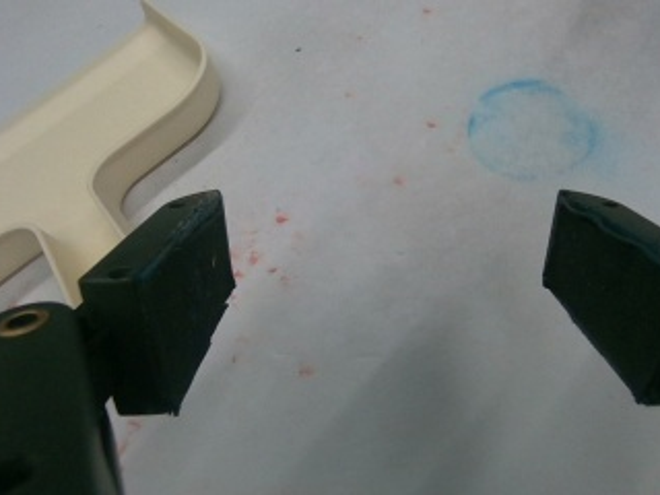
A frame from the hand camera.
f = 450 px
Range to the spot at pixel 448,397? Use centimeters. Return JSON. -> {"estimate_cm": 12.5}
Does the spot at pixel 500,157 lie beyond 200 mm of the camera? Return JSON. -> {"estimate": false}
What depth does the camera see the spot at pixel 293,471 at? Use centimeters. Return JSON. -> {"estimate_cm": 12.7}
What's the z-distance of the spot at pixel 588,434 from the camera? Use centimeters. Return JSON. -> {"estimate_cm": 11.1}
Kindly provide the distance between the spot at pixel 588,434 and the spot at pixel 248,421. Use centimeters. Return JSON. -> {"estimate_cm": 9.6}
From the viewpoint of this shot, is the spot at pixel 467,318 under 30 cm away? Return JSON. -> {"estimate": true}
